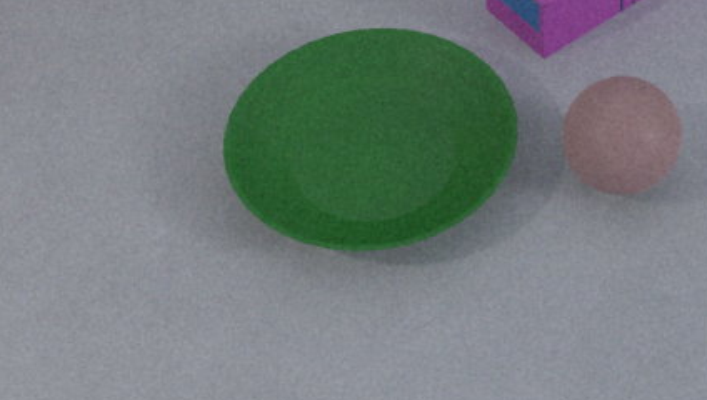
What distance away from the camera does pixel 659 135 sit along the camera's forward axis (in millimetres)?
863

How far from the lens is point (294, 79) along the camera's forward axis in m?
0.951

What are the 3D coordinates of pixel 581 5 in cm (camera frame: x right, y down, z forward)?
(11.6, -9.9, 95.3)

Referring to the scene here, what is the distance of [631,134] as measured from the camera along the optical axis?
2.820ft

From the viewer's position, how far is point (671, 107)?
0.874 meters

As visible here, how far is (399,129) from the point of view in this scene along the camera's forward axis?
938 mm

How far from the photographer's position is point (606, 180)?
0.872 meters

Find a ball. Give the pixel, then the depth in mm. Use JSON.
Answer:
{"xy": [622, 135], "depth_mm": 860}

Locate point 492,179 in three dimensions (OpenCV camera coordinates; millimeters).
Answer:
(66, -10, 890)

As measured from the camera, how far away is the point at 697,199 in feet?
2.936

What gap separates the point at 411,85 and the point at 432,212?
0.283ft

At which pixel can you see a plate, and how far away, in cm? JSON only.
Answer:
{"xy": [371, 139], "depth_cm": 93.6}

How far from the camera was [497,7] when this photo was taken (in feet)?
3.205
